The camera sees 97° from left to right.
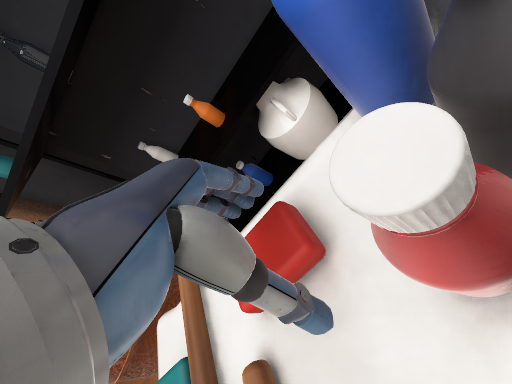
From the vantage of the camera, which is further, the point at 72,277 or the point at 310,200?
the point at 310,200

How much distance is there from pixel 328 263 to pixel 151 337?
63.7cm

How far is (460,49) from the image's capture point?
0.07 meters

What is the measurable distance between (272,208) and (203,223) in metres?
0.13

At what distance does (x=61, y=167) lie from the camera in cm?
102.6

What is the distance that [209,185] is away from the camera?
134 millimetres

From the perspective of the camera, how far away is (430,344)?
0.12m

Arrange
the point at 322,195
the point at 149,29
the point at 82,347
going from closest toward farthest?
the point at 82,347, the point at 322,195, the point at 149,29

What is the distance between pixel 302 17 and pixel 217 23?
870mm

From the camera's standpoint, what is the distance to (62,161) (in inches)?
39.46

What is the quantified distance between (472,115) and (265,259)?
153mm

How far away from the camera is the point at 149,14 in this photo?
0.73 meters

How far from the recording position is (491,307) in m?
0.11

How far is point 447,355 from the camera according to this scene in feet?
0.39

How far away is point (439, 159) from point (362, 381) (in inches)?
6.49

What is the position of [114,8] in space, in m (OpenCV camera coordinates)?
(-0.427, -0.553, 0.690)

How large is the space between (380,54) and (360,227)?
113mm

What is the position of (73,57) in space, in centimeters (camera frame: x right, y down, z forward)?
(-51.0, -37.6, 64.0)

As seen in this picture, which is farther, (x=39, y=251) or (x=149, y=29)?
(x=149, y=29)

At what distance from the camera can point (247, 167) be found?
40.86 inches

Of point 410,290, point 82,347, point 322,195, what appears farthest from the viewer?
point 322,195

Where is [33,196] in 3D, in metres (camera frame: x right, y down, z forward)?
(-1.032, 0.021, 1.061)

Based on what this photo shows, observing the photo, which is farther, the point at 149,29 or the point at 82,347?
the point at 149,29
